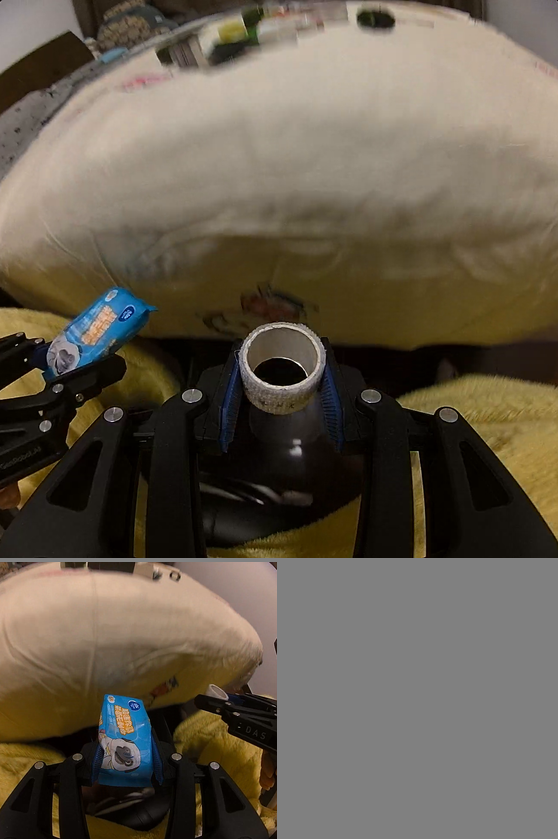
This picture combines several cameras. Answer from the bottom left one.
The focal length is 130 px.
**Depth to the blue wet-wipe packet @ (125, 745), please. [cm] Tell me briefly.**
9 cm or so.

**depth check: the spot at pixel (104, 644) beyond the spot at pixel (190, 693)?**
no

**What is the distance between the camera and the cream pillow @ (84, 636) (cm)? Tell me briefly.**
Approximately 10 cm.

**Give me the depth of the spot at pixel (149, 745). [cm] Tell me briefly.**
Depth: 10 cm.

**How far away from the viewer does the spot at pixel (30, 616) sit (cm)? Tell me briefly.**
About 7 cm.

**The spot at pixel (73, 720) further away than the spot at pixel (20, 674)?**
yes

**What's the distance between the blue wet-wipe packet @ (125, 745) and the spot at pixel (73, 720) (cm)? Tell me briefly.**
About 12 cm, straight-line.

